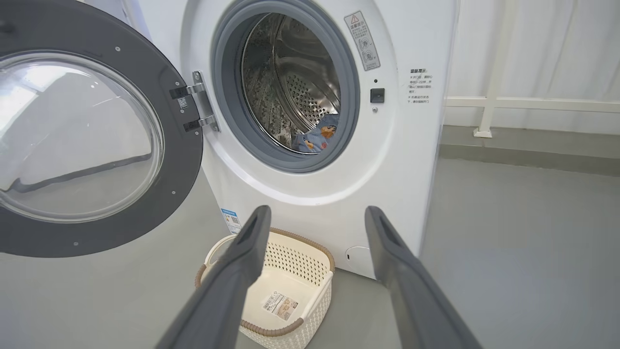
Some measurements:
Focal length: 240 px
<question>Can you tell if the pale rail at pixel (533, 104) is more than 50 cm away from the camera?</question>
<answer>yes</answer>
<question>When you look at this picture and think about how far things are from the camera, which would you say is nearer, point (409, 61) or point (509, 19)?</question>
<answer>point (409, 61)</answer>
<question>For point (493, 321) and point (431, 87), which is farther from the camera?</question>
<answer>point (493, 321)</answer>
